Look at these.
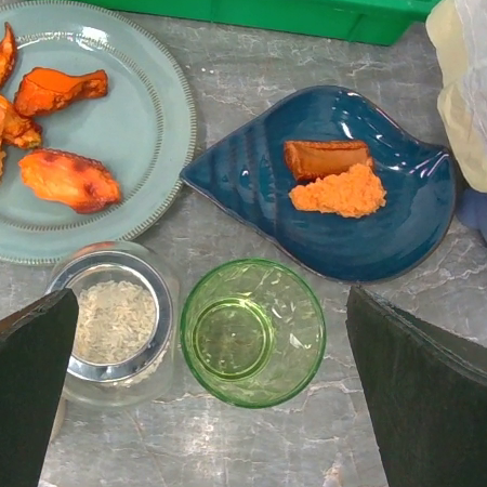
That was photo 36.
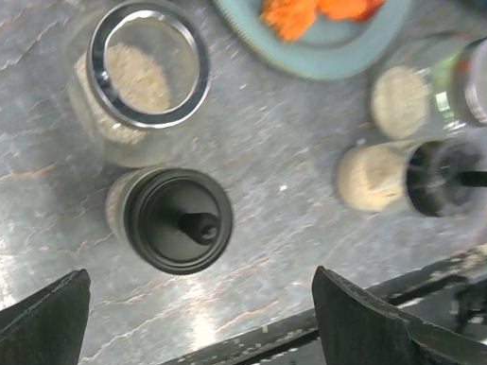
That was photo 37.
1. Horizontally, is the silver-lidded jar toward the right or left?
left
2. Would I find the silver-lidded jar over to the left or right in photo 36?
left
